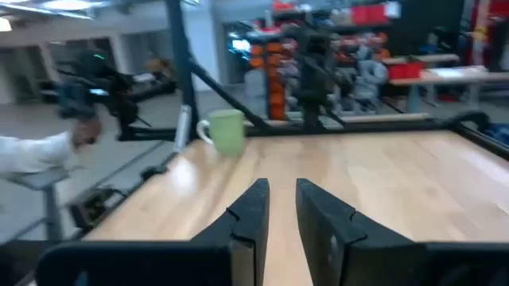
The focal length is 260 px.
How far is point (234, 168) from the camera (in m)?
0.571
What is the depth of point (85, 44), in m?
4.413
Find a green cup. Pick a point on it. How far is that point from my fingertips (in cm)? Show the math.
Where the fingertips would meet: at (280, 187), depth ≈ 10.9 cm
Green cup: at (225, 122), depth ≈ 59.9 cm
Forward = object depth − fingertip depth = 59.9 − 10.9 = 49.0 cm
Right of the fingertips ≈ -8.1 cm
Down from the fingertips ≈ -6.8 cm
Distance = √(forward² + right² + down²) = √(49.0² + (-8.1)² + (-6.8)²) = 50.1 cm
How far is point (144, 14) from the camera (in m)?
4.402
